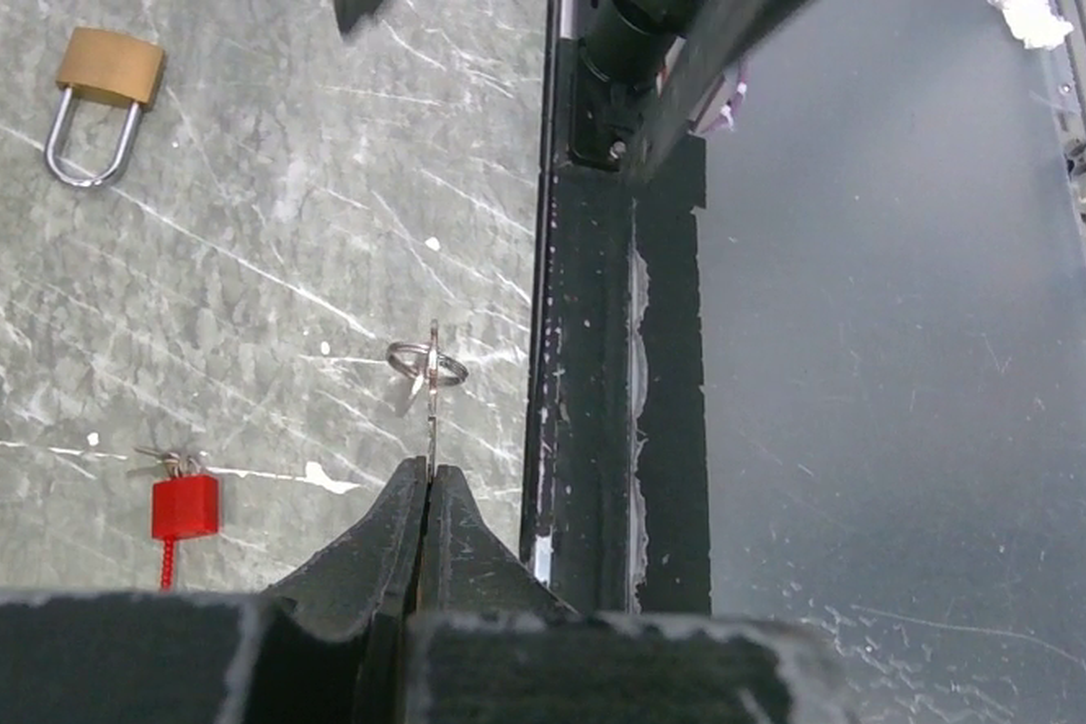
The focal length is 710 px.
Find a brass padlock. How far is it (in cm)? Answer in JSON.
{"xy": [113, 64], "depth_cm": 45.5}
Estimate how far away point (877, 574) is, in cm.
48.1
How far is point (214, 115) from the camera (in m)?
0.478
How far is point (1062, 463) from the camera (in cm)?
54.9
